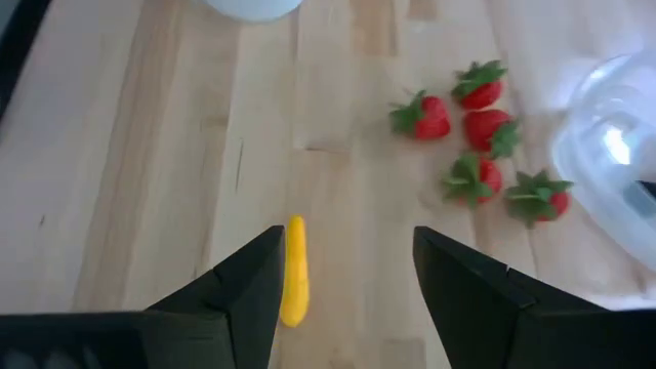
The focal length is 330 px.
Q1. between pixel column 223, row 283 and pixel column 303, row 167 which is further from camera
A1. pixel column 303, row 167

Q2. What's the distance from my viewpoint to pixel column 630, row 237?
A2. approximately 8.9 inches

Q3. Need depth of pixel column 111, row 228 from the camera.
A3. approximately 7.9 inches

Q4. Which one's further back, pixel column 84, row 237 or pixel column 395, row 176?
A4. pixel column 395, row 176

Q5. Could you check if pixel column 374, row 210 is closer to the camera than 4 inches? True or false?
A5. false

